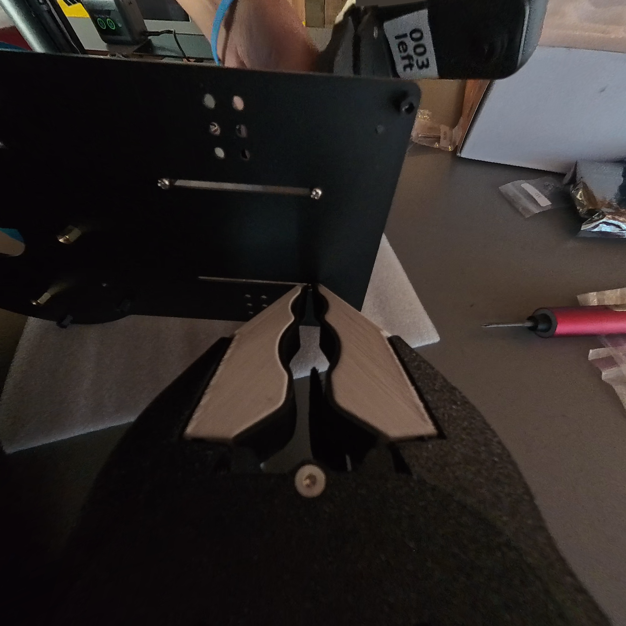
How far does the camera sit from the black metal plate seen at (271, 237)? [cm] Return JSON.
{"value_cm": 13.1}
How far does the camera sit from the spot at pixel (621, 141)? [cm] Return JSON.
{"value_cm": 22.4}
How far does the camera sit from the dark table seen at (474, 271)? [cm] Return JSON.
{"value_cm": 20.7}
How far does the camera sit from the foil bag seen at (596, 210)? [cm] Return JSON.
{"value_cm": 21.1}
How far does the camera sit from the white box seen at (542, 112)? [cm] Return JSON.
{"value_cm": 22.5}
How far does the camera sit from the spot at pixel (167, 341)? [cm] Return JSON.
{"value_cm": 18.1}
